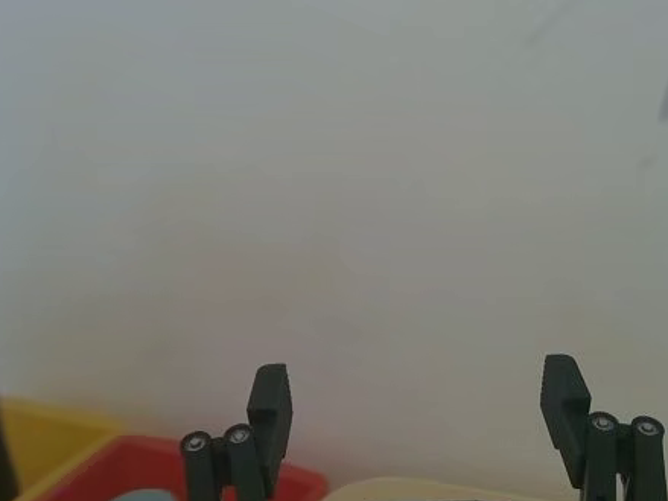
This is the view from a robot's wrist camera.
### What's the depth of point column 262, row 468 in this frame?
Roughly 145 millimeters from the viewpoint.

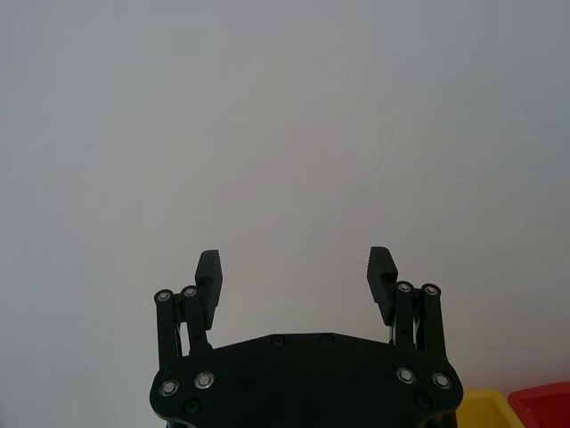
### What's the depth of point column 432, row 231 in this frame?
Roughly 371 millimeters from the viewpoint.

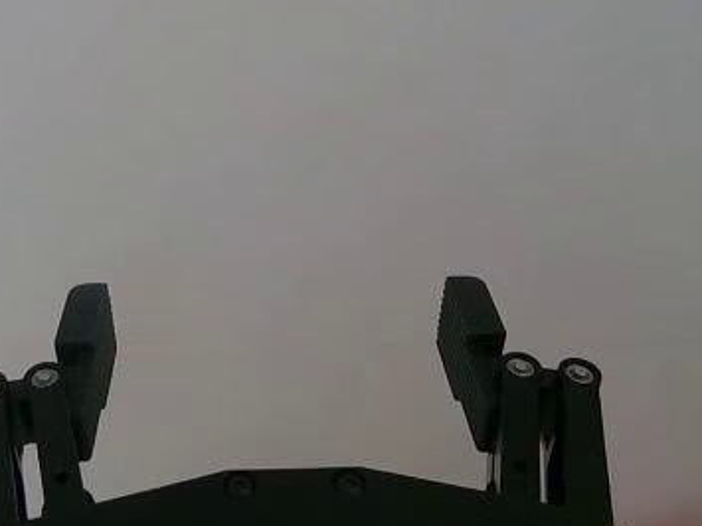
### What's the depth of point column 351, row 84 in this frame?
Roughly 357 millimeters from the viewpoint.

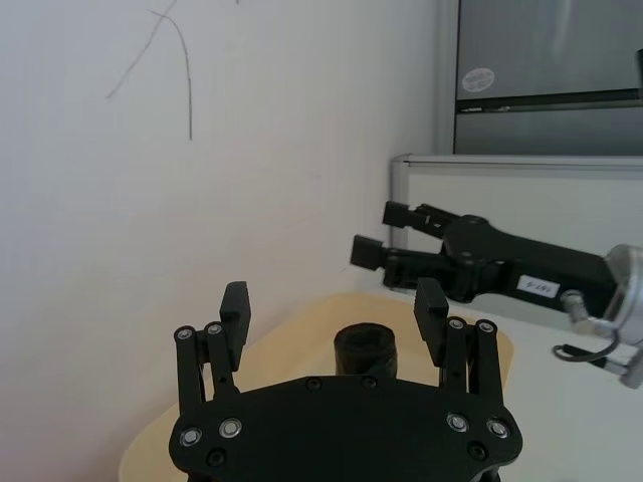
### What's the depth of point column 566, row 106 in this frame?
Roughly 1055 millimeters from the viewpoint.

